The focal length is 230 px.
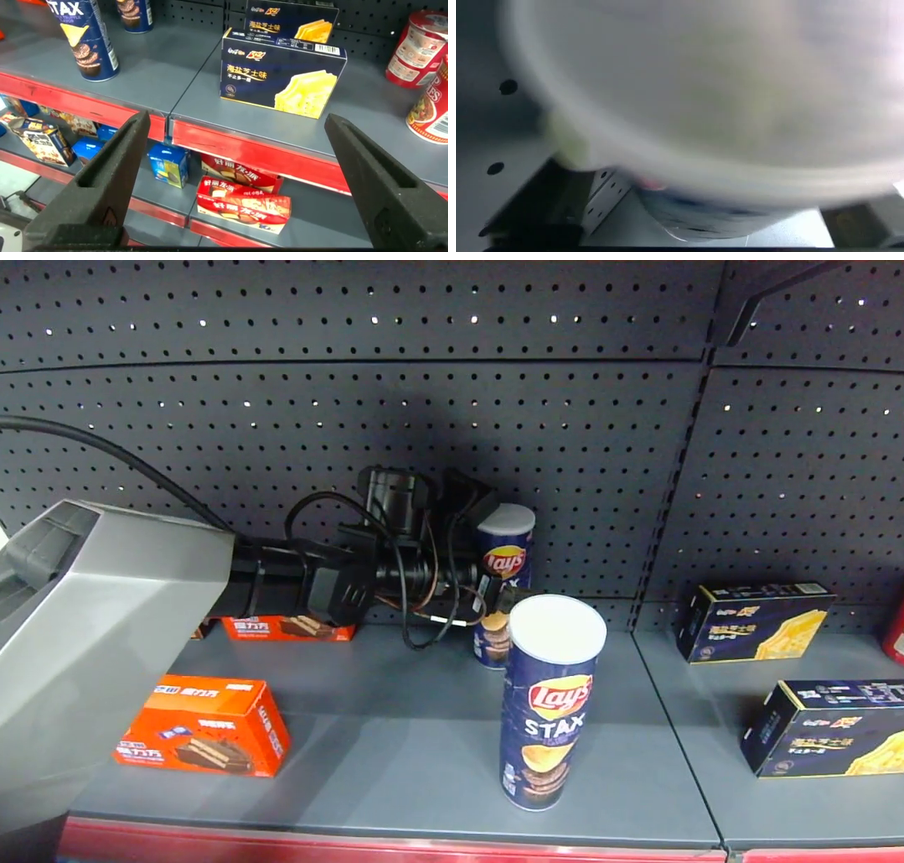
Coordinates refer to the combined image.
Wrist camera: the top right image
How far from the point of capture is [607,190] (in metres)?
0.177

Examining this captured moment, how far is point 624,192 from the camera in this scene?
20.6 cm

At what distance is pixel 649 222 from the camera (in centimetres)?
20.3

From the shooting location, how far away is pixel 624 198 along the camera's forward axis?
0.209 m

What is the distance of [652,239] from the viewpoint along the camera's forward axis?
19.8cm

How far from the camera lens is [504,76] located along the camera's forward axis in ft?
0.259

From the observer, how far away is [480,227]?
103mm

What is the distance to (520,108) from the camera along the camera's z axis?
9.0cm
